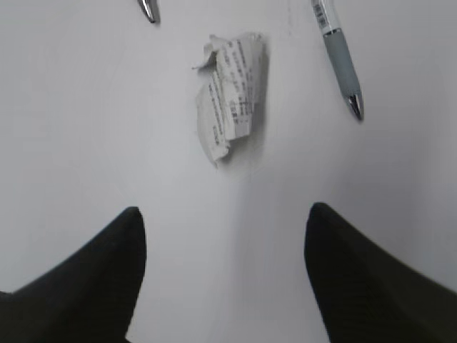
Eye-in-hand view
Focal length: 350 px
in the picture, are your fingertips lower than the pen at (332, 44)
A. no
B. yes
B
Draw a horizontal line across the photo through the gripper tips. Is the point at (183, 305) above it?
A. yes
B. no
B
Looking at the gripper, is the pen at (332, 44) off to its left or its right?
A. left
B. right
B
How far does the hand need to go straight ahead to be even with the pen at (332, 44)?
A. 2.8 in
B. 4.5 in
B
